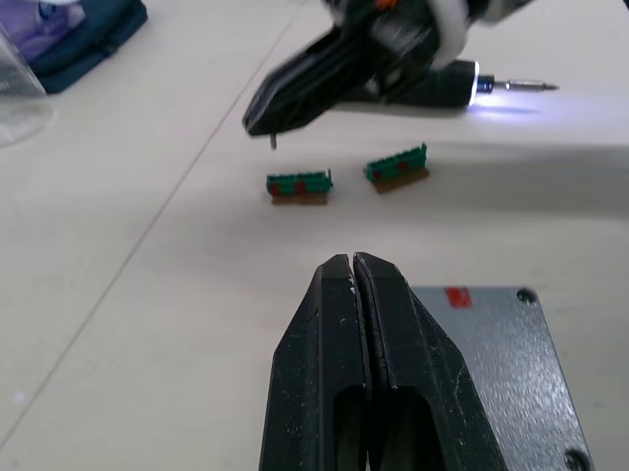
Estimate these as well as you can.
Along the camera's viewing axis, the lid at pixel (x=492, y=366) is 14.3 centimetres out.
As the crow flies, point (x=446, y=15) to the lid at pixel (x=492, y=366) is 15.0 centimetres.
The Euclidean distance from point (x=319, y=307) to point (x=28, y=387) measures 21.8 centimetres.
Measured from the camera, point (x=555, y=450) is 12.2 centimetres away.
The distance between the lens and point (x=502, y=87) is 33.4 centimetres.
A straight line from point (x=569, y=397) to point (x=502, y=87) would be 28.1 centimetres long.
